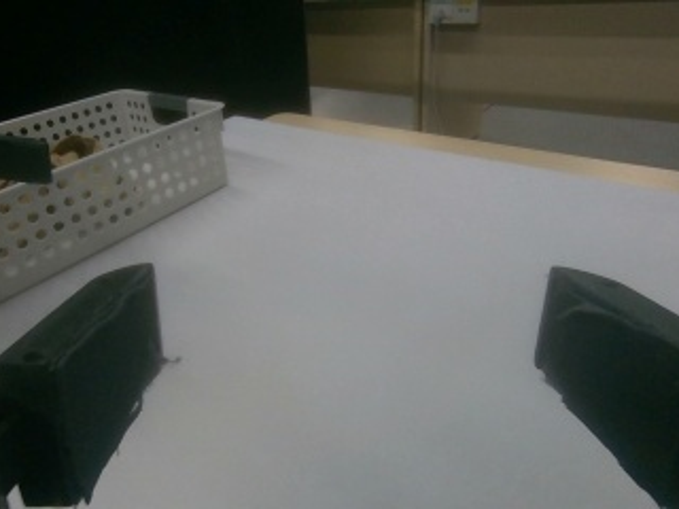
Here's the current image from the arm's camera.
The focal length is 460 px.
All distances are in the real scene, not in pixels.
Compute the norm of the vector from the point at column 15, row 393 to the point at column 493, row 420. A rough figure will do.
9 in
how far away is the point at column 612, row 75 from the point at column 134, row 109
A rough figure will do.
53 in
Tell me the distance from the camera to the point at column 414, row 480. A rough figure will do.
8 in
Need the farther of the point at column 15, row 393 and the point at column 450, row 399 from the camera.
the point at column 450, row 399
Depth of the point at column 493, row 420 from the viewer? A rough figure will do.
9 in
